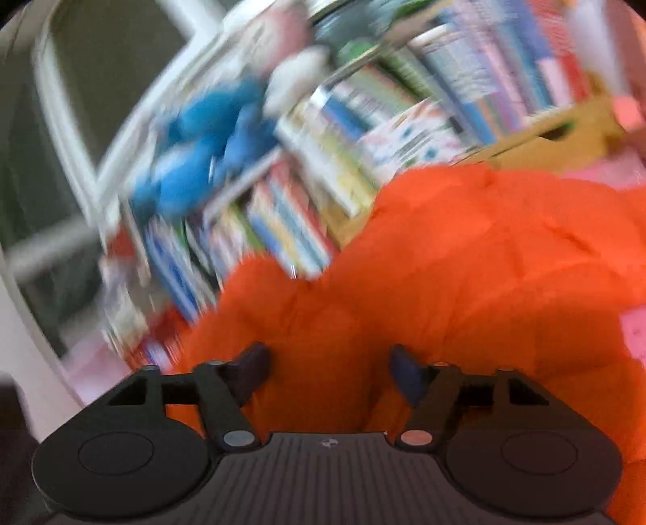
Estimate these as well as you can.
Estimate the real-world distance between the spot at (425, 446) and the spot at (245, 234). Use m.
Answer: 0.510 meters
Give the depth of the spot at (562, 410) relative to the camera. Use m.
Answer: 0.055 meters
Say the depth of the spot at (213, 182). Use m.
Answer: 0.502 meters
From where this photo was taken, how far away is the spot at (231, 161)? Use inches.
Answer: 18.7 inches
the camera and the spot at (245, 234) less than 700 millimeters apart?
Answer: yep
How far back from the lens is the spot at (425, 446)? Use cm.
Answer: 5.4 centimeters
